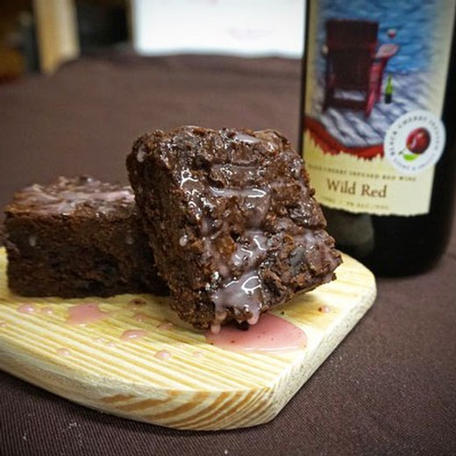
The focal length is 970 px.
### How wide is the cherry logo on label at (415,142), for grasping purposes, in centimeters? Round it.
Something like 3 centimeters.

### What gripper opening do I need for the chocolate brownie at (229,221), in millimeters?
Somewhere near 71 millimeters.

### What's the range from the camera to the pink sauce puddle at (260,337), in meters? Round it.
It's 0.38 meters away.

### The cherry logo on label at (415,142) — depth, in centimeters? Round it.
Somewhere near 43 centimeters.

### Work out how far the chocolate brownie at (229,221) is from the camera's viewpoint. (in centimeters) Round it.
38 centimeters, roughly.

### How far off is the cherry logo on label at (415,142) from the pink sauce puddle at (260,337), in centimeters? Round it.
The distance is about 12 centimeters.

